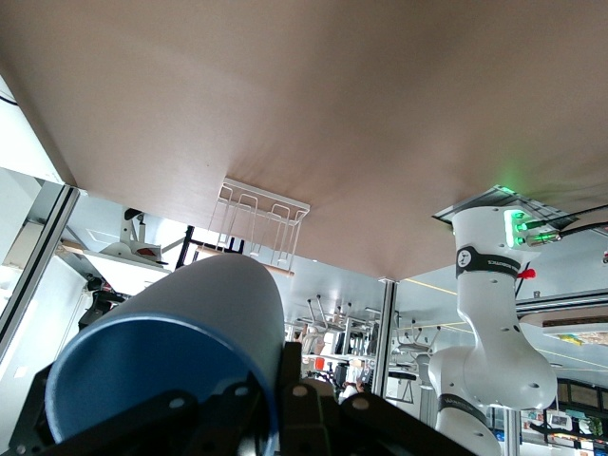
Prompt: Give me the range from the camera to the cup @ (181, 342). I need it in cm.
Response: The cup @ (181, 342) has a depth from the camera of 18.1 centimeters.

